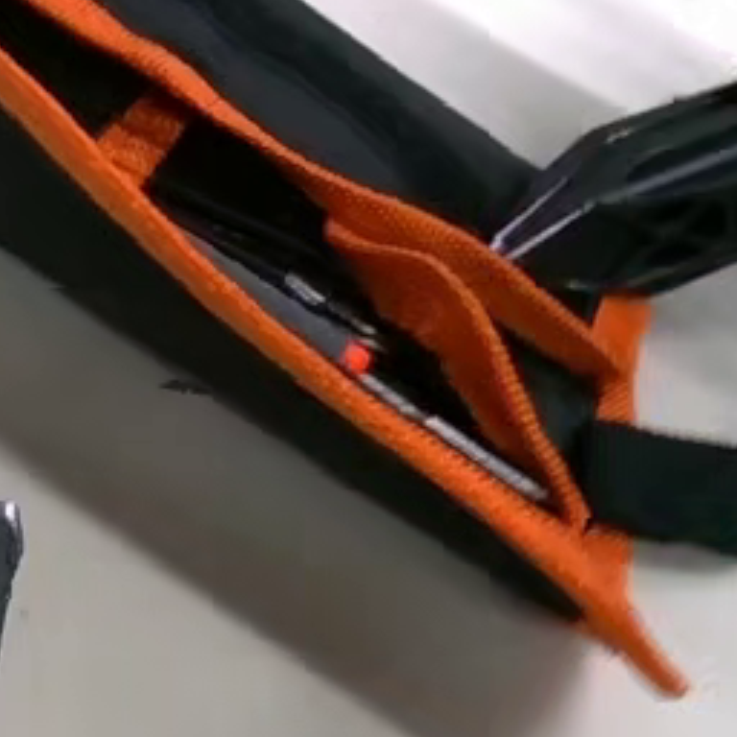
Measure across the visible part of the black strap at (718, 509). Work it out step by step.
Actual size: about 1.8 cm
Edge pixels: (717, 550), (720, 444)
Size in pixels = sqrt((720 - 717)^2 + (550 - 444)^2) = 106 px
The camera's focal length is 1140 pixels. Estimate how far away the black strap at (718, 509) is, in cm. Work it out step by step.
Distance = focal length * actual size / size in pixels = 1140 * 1.8 / 106 = 19.4 cm
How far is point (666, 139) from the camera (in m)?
0.20
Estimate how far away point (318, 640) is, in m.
0.15
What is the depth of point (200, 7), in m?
0.21
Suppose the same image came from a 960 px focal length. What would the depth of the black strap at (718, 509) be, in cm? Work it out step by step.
Distance = focal length * actual size / size in pixels = 960 * 1.8 / 106 = 16.3 cm
